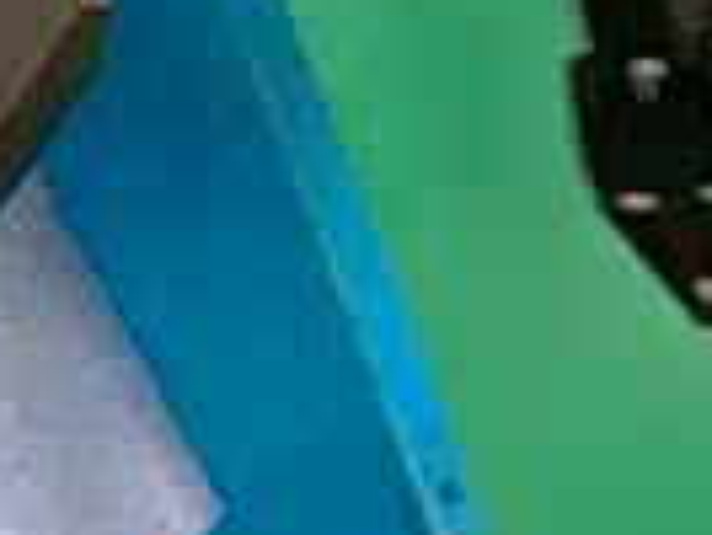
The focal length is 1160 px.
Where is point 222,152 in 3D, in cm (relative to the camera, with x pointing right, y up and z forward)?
(-3.2, 2.8, 27.8)

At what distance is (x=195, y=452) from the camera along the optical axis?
1.160ft

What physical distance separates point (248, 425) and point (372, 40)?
167mm

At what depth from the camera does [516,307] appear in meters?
0.494

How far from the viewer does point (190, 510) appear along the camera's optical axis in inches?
13.98

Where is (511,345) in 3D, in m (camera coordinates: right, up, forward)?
(0.065, -0.032, 0.492)

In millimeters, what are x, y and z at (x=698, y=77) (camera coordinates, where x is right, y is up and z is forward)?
(49, 27, 165)

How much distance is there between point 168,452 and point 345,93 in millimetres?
146

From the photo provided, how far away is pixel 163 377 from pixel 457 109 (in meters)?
0.183

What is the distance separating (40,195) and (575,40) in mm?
287

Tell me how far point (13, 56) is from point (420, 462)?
0.630ft

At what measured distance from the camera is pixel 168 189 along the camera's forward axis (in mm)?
296

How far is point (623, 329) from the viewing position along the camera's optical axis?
555 millimetres

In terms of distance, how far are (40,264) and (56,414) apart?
0.139ft

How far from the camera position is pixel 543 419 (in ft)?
1.667

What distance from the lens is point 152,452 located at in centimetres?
34.5

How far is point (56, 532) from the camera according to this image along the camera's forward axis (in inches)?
12.65

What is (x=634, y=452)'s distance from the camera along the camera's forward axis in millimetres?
564
